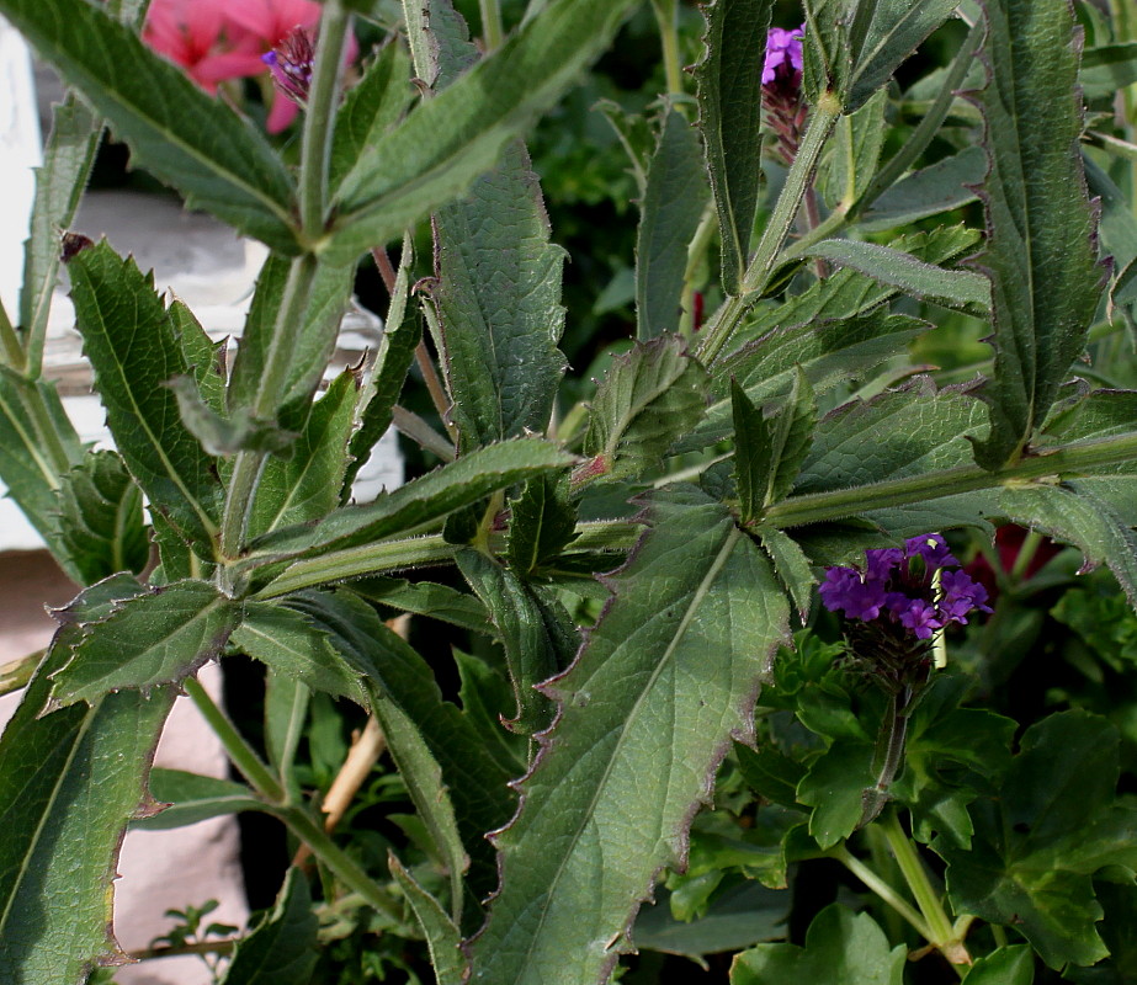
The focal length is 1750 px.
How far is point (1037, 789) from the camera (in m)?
0.319
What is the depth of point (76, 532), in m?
0.303
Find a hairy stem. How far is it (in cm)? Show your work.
Pixel: (774, 229)
Opposite edges: (707, 365), (835, 99)
Size in pixels = √((835 - 707)² + (365 - 99)²) = 295 px
Actual size ≈ 4.8 cm
Distance = focal length · actual size / size in pixels = 1750 · 4.8 / 295 = 28.5 cm
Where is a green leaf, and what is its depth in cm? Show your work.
Pixel: (420, 500)
Opposite edges: (253, 552), (558, 448)
Size in pixels = √((558 - 253)² + (552 - 448)²) = 322 px
Actual size ≈ 4.3 cm
Distance = focal length · actual size / size in pixels = 1750 · 4.3 / 322 = 23.4 cm
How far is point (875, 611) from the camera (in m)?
0.286
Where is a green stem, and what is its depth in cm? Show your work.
Pixel: (423, 557)
Opposite edges: (249, 564), (641, 531)
Size in pixels = √((641 - 249)² + (564 - 531)²) = 393 px
Actual size ≈ 6.0 cm
Distance = focal length · actual size / size in pixels = 1750 · 6.0 / 393 = 26.7 cm
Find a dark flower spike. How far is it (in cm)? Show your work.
Pixel: (785, 89)
Opposite edges: (782, 28), (786, 163)
Size in pixels = √((786 - 782)² + (163 - 28)²) = 135 px
Actual size ≈ 2.6 cm
Distance = focal length · actual size / size in pixels = 1750 · 2.6 / 135 = 33.7 cm
